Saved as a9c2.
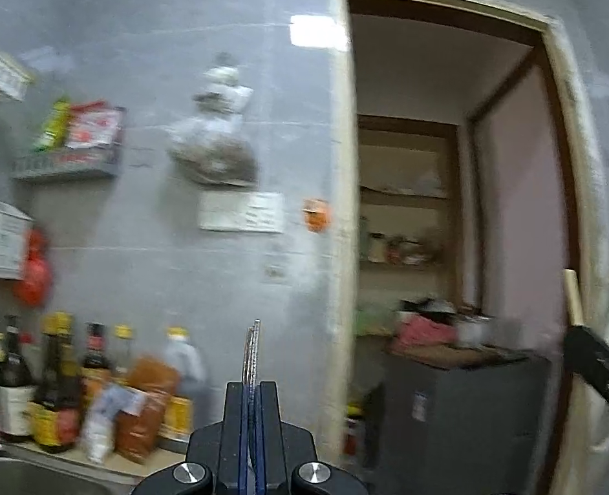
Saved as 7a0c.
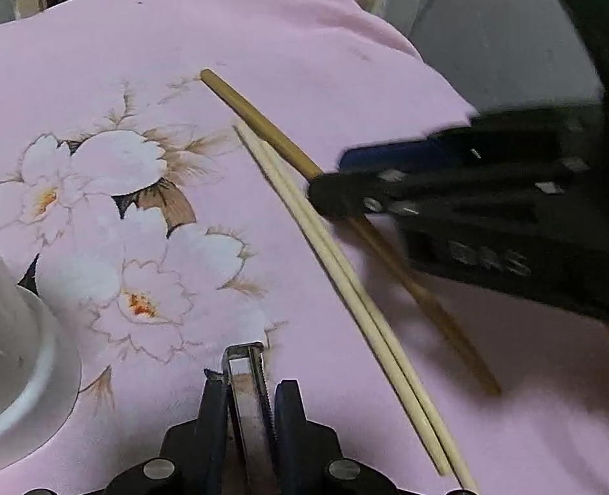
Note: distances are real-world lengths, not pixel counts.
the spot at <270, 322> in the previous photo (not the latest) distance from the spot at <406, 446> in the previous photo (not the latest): 87.0 centimetres.
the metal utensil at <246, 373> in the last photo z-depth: 12.3 centimetres.
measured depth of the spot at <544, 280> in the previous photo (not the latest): 134.9 centimetres.
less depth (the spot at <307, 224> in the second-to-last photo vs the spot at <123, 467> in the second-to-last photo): The spot at <123, 467> in the second-to-last photo.
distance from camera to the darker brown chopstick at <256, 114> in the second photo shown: 20.6 centimetres.
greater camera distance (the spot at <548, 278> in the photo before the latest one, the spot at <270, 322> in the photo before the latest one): The spot at <548, 278> in the photo before the latest one.
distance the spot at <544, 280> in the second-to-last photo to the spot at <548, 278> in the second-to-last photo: 3.4 centimetres.
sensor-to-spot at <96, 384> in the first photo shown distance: 71.9 centimetres.
